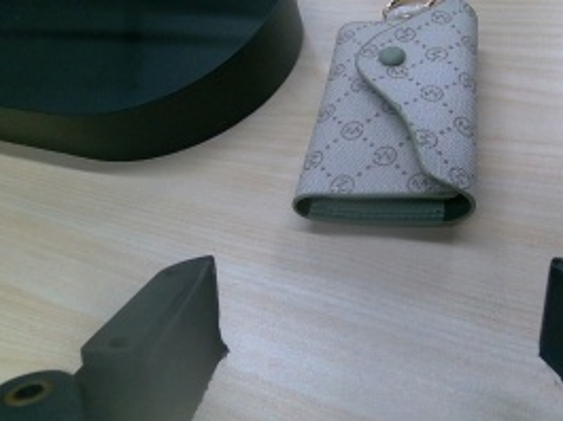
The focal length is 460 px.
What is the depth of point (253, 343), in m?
0.16
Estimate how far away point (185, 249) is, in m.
0.18
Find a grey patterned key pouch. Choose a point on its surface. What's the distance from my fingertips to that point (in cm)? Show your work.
Where the fingertips would meet: pixel (375, 281), depth ≈ 11.2 cm
Grey patterned key pouch: pixel (391, 156), depth ≈ 16.2 cm
Forward = object depth − fingertip depth = 16.2 − 11.2 = 5.0 cm
Right of the fingertips ≈ 1.0 cm
Down from the fingertips ≈ -4.1 cm
Straight-line distance = √(forward² + right² + down²) = √(5.0² + 1.0² + (-4.1)²) = 6.5 cm
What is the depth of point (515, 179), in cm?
17.4
